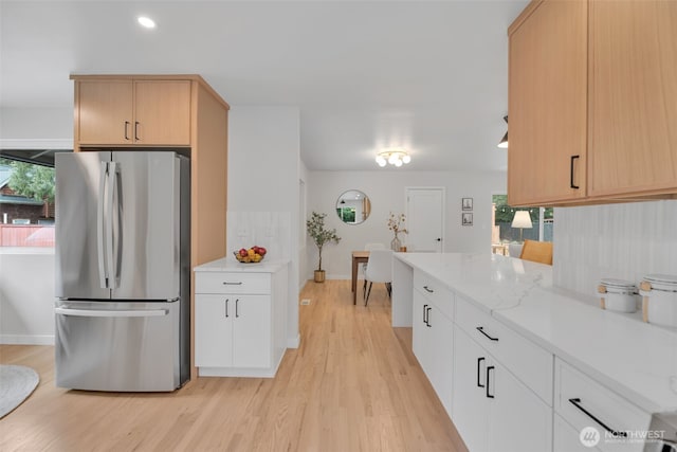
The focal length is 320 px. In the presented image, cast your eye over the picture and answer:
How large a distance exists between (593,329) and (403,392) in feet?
5.19

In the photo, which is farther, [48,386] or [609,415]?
[48,386]

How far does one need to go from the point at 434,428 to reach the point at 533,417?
1.09m

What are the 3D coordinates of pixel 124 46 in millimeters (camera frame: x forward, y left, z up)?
(2053, 1369, 1150)

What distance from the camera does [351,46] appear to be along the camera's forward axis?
6.57 ft

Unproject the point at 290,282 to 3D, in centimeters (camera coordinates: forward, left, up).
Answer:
(309, 46, -54)

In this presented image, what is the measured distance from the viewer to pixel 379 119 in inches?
134

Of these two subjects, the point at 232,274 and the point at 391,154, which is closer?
the point at 232,274

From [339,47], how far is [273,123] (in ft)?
4.06

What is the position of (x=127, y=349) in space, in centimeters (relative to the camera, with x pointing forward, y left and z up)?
(226, 149, -87)

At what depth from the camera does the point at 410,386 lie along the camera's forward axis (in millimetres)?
2375

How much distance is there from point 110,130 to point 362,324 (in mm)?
3099

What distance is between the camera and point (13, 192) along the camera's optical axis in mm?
3307

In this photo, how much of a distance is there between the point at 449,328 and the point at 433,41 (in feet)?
5.58

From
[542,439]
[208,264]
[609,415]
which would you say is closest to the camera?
[609,415]

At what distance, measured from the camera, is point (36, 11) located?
172cm

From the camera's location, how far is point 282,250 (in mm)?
3094

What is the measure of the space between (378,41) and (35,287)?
3866mm

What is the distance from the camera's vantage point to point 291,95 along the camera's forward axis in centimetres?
280

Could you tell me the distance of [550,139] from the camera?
1448mm

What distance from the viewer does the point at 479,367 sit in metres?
1.38

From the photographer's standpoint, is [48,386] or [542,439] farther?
[48,386]

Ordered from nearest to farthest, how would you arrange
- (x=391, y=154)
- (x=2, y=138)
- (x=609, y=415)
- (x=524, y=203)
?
(x=609, y=415)
(x=524, y=203)
(x=2, y=138)
(x=391, y=154)
